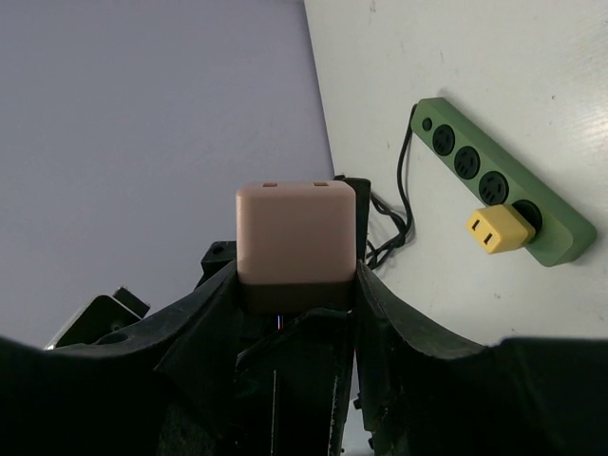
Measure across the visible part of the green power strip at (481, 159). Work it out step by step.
Actual span ≈ 24.5 cm
Endpoints: (422, 100), (578, 256)
Span in the image = √((578 - 422)² + (256 - 100)²) = 221 px
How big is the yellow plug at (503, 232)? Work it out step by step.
Actual span ≈ 4.8 cm
Endpoints: (480, 209), (518, 247)
Span in the image = √((518 - 480)² + (247 - 209)²) = 54 px
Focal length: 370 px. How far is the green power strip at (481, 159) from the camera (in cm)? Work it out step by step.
Distance from the camera = focal length · actual span / span in the image = 370 · 24.5 / 221 = 41.0 cm
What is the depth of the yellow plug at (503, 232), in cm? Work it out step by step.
Distance from the camera = focal length · actual span / span in the image = 370 · 4.8 / 54 = 32.9 cm
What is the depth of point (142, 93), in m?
0.70
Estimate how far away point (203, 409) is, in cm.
9.1
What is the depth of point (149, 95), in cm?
70.2
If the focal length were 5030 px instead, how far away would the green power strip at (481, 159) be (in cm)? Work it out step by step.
Distance from the camera = focal length · actual span / span in the image = 5030 · 24.5 / 221 = 557.6 cm
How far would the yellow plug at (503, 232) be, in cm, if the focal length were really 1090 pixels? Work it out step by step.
Distance from the camera = focal length · actual span / span in the image = 1090 · 4.8 / 54 = 96.9 cm
